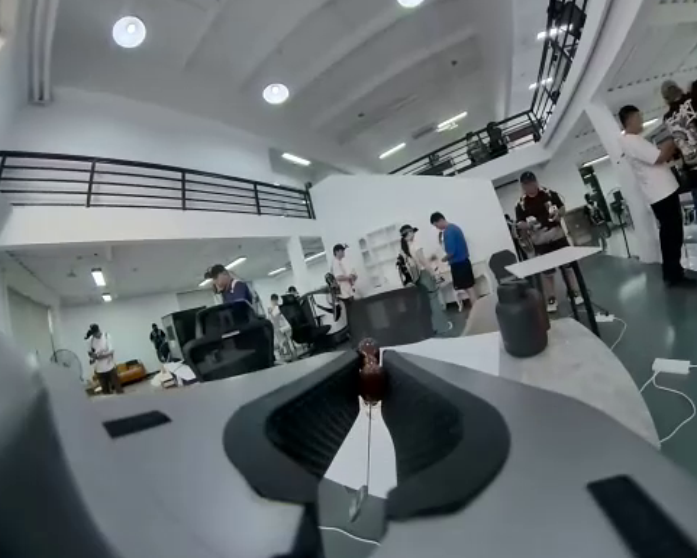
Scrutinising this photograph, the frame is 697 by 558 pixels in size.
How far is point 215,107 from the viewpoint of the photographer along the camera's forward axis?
343.2 cm

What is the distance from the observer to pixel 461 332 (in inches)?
97.20

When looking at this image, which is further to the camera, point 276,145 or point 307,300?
point 276,145

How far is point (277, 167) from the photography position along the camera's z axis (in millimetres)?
4766

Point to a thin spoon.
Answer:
(368, 441)

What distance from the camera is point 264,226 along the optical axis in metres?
4.020

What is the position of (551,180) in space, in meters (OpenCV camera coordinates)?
(4.174, -1.950, 3.116)

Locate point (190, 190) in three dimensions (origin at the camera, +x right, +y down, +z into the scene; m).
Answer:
(-2.594, -1.342, 3.021)

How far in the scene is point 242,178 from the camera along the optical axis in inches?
154.40

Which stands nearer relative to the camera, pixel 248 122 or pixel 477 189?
pixel 477 189

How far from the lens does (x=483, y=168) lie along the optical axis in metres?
3.595

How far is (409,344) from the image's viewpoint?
3.023 feet

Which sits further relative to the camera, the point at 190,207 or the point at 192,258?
the point at 192,258

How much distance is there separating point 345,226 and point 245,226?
193.1 cm

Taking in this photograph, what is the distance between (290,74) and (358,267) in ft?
14.572

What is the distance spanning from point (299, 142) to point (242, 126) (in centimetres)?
149.5

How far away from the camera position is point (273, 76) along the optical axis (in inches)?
134.90

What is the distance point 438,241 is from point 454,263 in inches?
33.52
